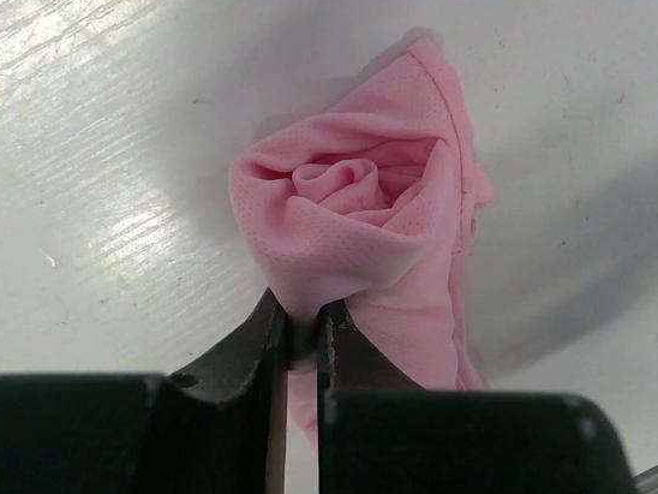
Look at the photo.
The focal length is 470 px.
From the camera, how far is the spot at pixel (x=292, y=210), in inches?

That's 4.8 in.

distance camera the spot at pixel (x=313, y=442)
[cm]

The spot at pixel (x=313, y=442) sits about 4.9 cm away.

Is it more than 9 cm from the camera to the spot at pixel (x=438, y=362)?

yes

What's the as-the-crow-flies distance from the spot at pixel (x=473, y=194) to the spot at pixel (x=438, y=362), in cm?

I get 6.1 cm.

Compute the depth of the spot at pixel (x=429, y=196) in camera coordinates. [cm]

That's 12.9 cm.

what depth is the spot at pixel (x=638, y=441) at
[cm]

Around 29.9 cm.

